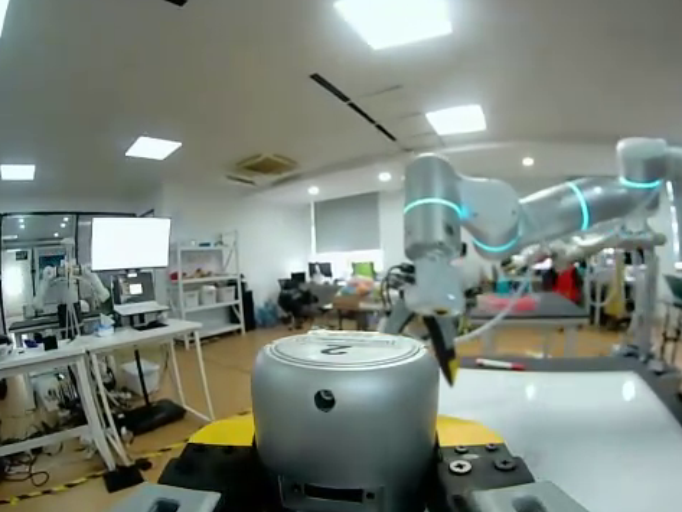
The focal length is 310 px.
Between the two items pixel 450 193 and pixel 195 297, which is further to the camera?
pixel 195 297

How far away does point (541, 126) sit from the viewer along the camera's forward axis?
2.884 meters

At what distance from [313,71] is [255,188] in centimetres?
336.8

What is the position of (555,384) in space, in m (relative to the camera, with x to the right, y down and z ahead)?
(0.490, 0.281, 0.524)

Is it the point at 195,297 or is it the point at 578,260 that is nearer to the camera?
the point at 578,260

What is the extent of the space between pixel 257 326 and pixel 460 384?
513.3cm

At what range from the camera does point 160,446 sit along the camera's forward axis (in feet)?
4.639

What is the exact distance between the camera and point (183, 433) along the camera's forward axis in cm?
161.9

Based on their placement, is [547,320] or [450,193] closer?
[450,193]

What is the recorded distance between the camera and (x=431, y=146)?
3.864 m

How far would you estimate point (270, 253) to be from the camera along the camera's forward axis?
18.903 feet

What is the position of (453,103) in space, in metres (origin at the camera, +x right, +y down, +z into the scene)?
(1.115, -1.585, 2.689)

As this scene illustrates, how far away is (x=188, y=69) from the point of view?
6.079 feet

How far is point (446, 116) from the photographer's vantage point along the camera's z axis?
290.0 cm

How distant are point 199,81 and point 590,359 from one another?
9.660 feet

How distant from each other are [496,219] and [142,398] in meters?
2.855

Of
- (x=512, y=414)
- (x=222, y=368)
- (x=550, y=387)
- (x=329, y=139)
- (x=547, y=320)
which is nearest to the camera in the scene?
(x=512, y=414)

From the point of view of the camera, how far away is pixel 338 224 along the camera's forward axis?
225.92 inches

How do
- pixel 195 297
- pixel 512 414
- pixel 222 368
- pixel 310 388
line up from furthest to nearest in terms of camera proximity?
pixel 195 297
pixel 222 368
pixel 512 414
pixel 310 388

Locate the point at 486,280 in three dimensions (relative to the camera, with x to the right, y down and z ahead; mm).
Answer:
(2231, 342, 4309)

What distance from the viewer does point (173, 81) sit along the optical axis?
6.394 feet

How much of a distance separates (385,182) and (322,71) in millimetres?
3178

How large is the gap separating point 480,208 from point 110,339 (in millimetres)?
1822
